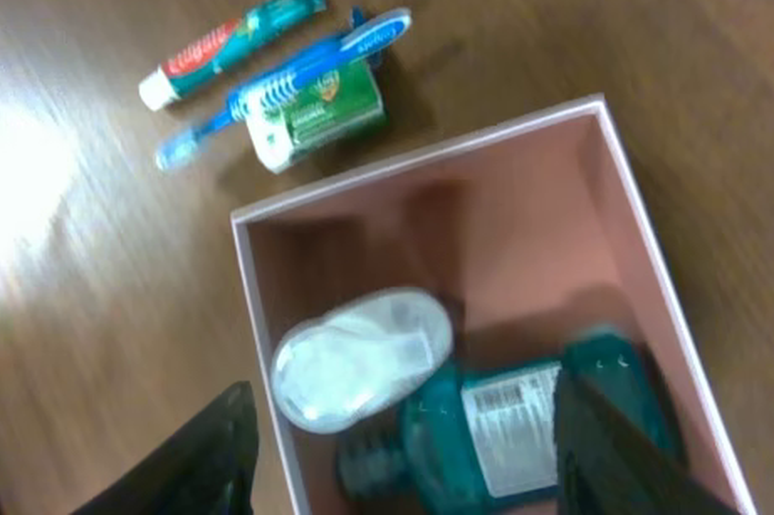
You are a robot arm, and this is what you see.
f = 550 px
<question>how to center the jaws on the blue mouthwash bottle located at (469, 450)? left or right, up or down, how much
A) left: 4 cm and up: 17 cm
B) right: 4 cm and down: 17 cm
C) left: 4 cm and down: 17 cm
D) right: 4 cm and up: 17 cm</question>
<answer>B</answer>
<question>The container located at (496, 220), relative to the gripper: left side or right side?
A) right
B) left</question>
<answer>A</answer>
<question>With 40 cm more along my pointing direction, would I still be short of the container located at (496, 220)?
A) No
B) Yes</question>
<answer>A</answer>
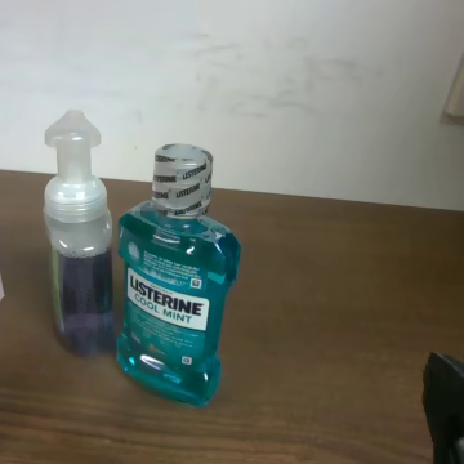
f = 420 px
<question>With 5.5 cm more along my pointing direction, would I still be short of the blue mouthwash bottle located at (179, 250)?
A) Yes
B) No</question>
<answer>A</answer>
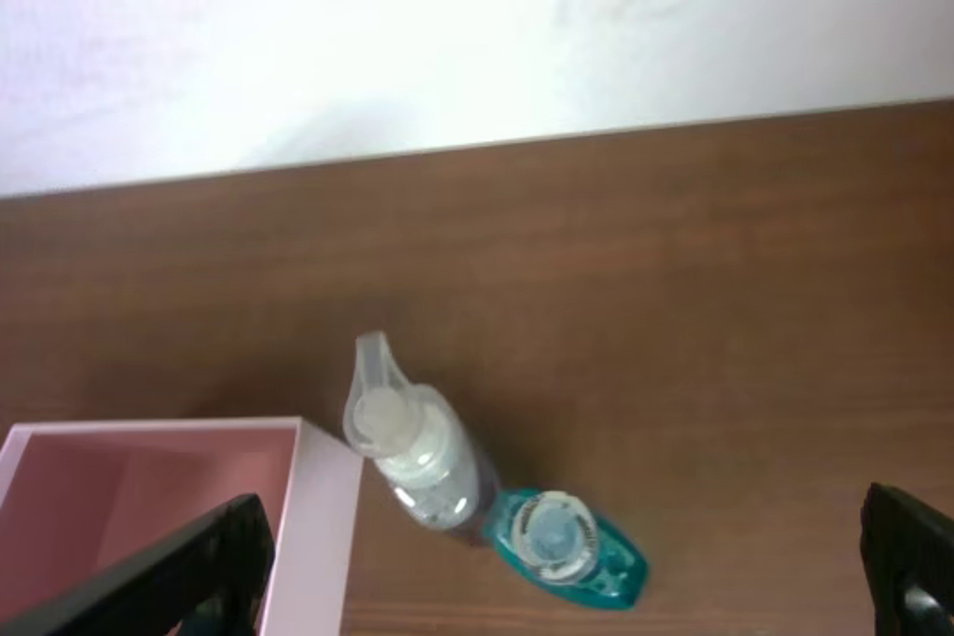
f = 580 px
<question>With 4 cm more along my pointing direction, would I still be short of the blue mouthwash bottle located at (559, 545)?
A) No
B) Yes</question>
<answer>B</answer>
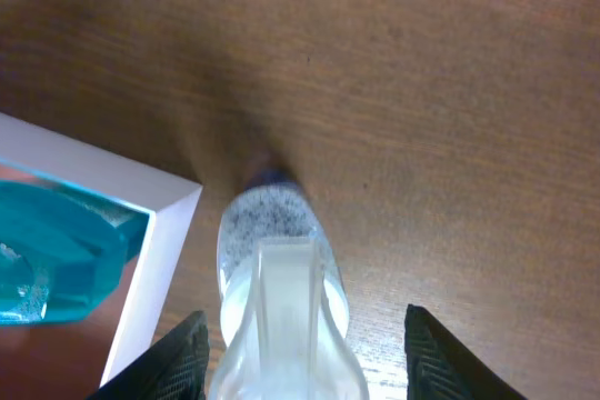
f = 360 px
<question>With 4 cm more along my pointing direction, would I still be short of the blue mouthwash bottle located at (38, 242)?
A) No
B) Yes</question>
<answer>A</answer>
